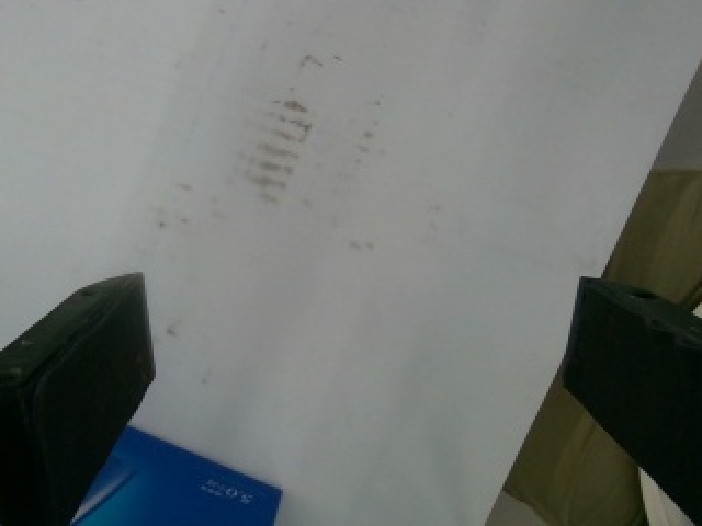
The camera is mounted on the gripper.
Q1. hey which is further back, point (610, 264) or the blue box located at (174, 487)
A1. point (610, 264)

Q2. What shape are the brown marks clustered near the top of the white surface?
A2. Short, roughly parallel streaks

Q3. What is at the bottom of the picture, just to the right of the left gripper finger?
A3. It is a flat blue item, like a box, with small pale print on it.

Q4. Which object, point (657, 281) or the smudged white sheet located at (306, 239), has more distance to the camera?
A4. point (657, 281)

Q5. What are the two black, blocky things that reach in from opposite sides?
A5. They are the fingers of the gripper.

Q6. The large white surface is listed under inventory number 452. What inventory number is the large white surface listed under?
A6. The large white surface is listed under inventory number 452.

